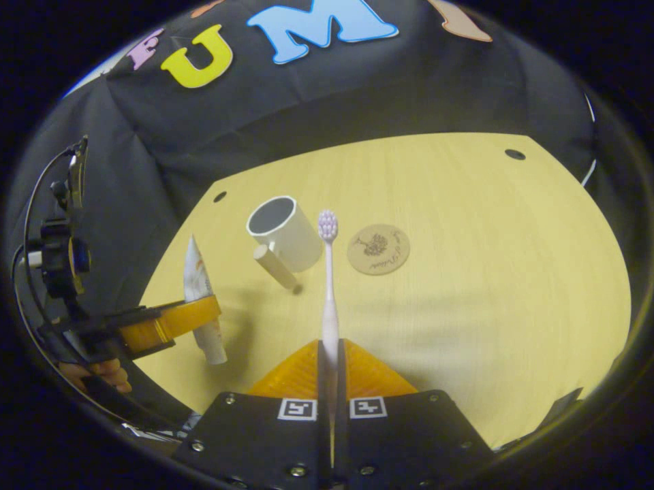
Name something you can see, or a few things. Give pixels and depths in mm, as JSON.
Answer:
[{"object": "cup", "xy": [285, 231], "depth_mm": 271}, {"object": "pale toothbrush", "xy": [328, 271], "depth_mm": 153}, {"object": "coaster", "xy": [379, 249], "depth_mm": 307}, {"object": "tube", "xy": [200, 292], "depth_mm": 202}]

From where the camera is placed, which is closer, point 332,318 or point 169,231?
point 332,318

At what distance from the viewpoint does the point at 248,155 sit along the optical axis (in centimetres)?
72.3

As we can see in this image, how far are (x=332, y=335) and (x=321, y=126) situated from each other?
2.132 ft

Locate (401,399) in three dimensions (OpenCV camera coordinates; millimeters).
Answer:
(30, 70, 63)

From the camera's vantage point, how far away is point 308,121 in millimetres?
571

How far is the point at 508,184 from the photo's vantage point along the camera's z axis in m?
0.297

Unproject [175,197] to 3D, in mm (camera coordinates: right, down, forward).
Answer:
(-787, -285, 920)

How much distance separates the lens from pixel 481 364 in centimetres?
15.4

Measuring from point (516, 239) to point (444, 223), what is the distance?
4.77 inches

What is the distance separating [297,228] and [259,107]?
570mm

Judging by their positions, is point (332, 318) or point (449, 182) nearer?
point (332, 318)

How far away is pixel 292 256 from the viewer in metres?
0.305

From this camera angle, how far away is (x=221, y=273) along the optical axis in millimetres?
398

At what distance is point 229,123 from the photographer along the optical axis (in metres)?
0.610

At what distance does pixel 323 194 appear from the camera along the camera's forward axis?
18.27 inches

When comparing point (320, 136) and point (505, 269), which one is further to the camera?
point (320, 136)

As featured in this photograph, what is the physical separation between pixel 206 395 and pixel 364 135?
30.65 inches
